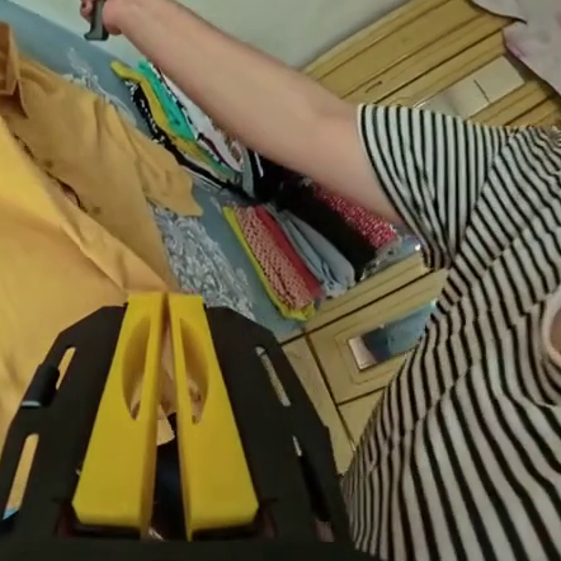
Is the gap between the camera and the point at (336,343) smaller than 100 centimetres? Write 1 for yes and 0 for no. 0
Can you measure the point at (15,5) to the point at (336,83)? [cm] Roughly 140.2 centimetres.
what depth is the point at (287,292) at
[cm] Roughly 108.6 centimetres.
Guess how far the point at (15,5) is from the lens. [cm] Roughly 56.9 centimetres.
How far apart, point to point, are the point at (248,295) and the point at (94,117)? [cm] Roughly 54.0 centimetres.
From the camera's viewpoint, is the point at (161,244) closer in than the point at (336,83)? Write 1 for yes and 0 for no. 1
